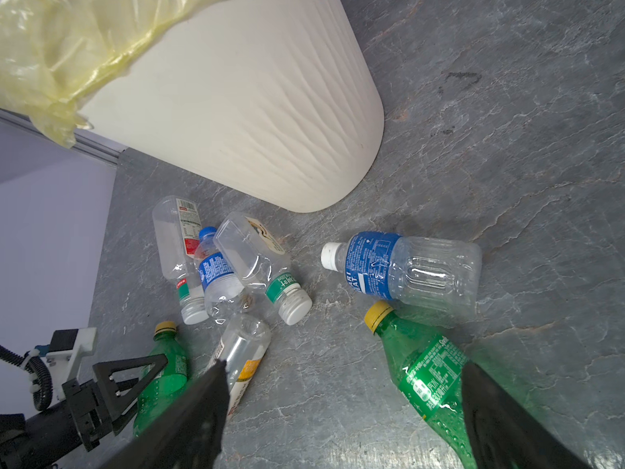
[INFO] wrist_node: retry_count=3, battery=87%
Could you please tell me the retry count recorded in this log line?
3 retries
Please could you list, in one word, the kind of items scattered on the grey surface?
Bottles
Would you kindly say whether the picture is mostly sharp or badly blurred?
Mostly sharp
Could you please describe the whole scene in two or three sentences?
Several clear and green plastic bottles lie scattered on a grey, stone-patterned surface beside a white bin with a yellow liner. Dark gripper fingers show at the bottom edge, and another black robotic gripper is at the lower left by a green bottle.
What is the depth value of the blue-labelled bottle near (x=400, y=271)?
approximately 24.8 cm
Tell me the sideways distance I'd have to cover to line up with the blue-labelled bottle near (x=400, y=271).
5.4 cm right
